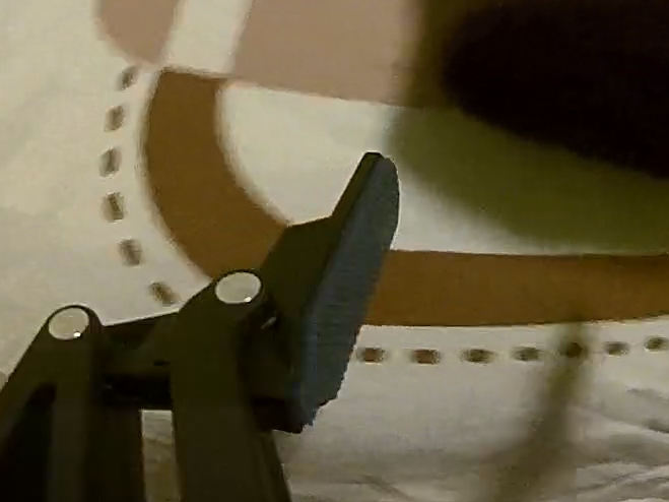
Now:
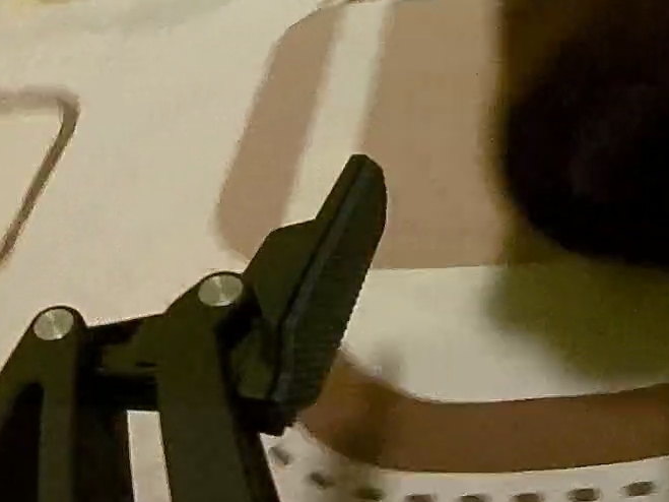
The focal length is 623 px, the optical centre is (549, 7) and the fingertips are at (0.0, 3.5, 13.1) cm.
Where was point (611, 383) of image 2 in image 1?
[499, 246]
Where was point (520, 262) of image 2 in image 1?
[414, 105]
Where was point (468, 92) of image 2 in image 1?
out of view
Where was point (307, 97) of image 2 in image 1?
out of view
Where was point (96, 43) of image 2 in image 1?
out of view
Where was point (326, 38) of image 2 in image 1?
out of view
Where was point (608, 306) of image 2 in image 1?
[501, 168]
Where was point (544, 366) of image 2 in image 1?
[439, 219]
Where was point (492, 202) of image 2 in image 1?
[396, 37]
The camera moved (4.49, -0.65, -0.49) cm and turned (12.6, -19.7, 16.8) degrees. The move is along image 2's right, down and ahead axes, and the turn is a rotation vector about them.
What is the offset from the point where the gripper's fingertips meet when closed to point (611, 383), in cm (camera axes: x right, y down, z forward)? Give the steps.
In image 1: (499, 246)
Lens distortion: large, but it has little effect on this depth
Without the rotation = (499, 246) rotated by (-12.6, 19.7, -16.8) degrees = (832, 410)
Parallax in x = 832 - 611 = 221 px
Pixels from centre = 832 - 549 = 283 px
Depth = (focal length * move right - pixels from centre * move ahead) / parallax = (623 * 4.49 - 283 * (-0.49)) / 221 = (2797.27 - (-138.67)) / 221 = 2935.94 / 221 = 13.3 cm
Right of the camera ≈ 1.5 cm
Down from the camera ≈ 9.3 cm
Offset = (right, down, depth) - fingertips = (1.5, 9.3, 13.3) - (0.0, 3.5, 13.1) = (1.5, 5.8, 0.2) cm
Would closing now pinch that exact spot? no
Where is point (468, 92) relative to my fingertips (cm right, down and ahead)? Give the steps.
In image 1: out of view, so can't triangulate
Depth by eye ≈ 21.5 cm
Right of the camera = (x - centre x) * depth / focal length = (468 - 549) * 21.5 / 623 = -2.8 cm
Down from the camera = (y - centre y) * depth / focal length = (92 - 7) * 21.5 / 623 = 2.9 cm
Offset = (right, down, depth) - fingertips = (-2.8, 2.9, 21.5) - (0.0, 3.5, 13.1) = (-2.8, -0.6, 8.4) cm
Would closing now pinch that exact spot? no
